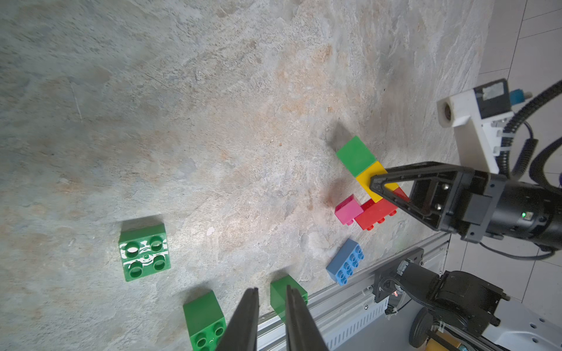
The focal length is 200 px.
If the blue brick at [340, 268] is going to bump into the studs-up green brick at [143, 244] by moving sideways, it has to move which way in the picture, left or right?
Left
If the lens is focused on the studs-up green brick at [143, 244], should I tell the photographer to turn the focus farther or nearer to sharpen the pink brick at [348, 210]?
Farther
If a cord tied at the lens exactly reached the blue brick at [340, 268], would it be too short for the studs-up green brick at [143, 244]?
No
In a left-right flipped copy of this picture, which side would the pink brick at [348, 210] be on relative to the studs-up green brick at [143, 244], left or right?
Left
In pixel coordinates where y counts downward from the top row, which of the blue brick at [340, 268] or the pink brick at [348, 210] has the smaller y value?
The pink brick
